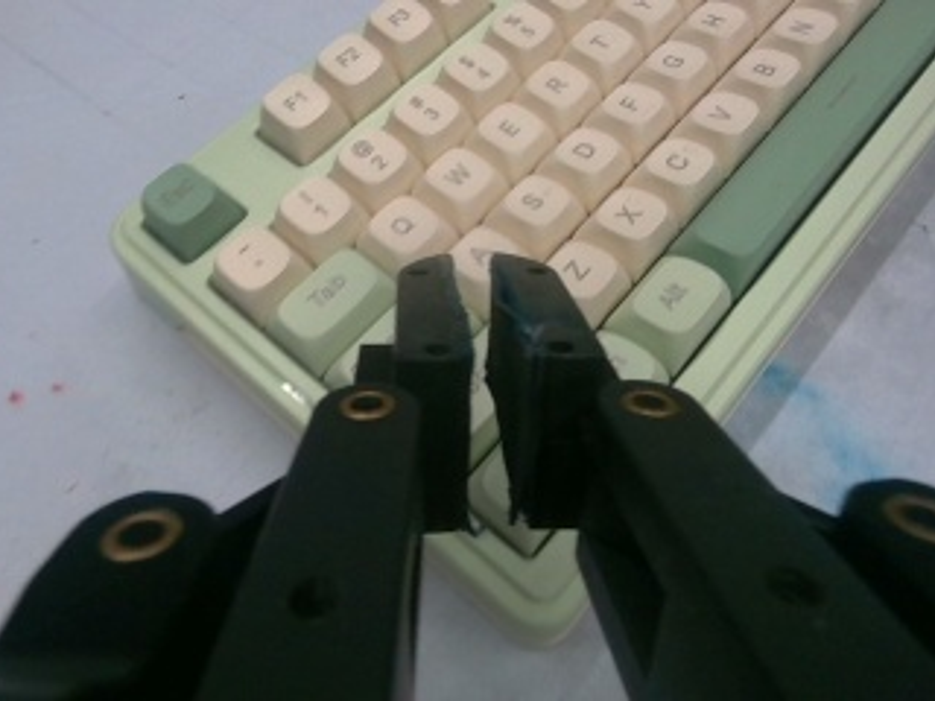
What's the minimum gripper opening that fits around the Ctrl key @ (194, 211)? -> around 0.020m
